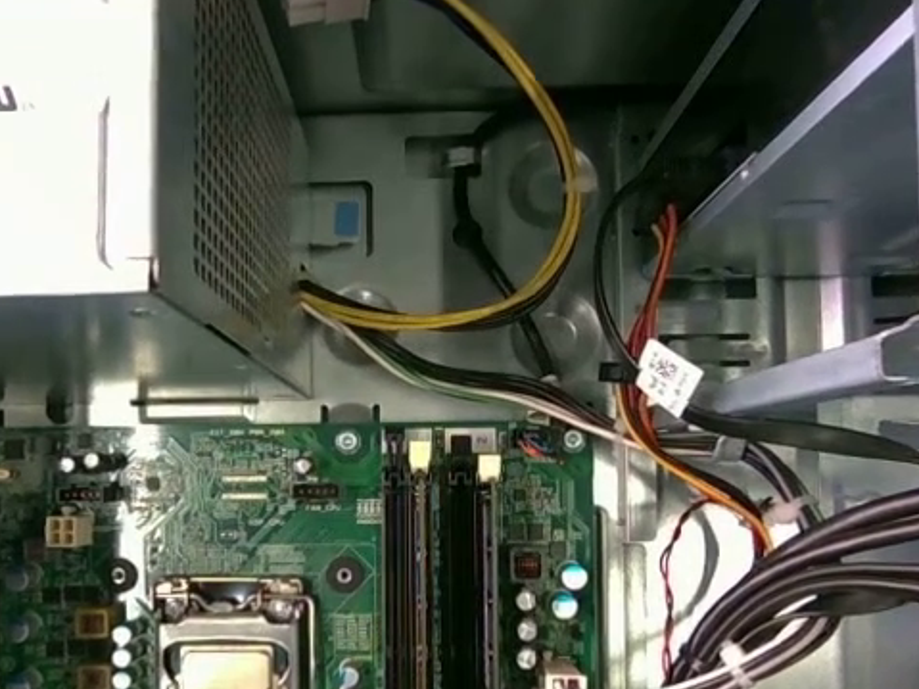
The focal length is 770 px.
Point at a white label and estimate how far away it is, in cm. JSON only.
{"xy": [670, 380], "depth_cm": 16.4}
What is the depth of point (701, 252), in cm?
22.1
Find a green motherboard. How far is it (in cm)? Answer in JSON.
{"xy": [162, 630], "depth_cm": 24.4}
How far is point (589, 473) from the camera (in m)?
0.24
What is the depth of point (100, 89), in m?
0.11
